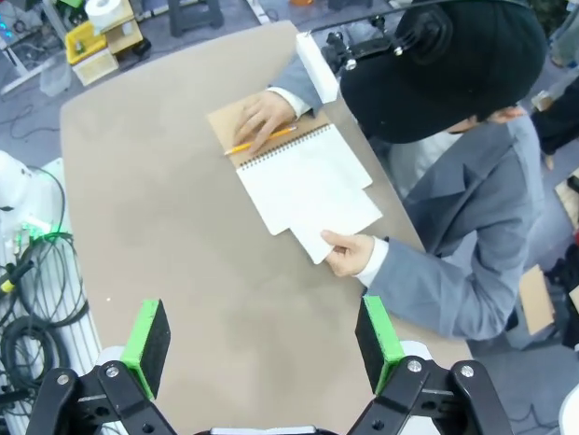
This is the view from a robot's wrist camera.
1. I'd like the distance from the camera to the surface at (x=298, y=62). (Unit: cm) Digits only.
62.5
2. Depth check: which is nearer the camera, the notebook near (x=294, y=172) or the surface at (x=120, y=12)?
notebook near (x=294, y=172)
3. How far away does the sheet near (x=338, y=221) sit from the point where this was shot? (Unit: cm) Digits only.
58.1
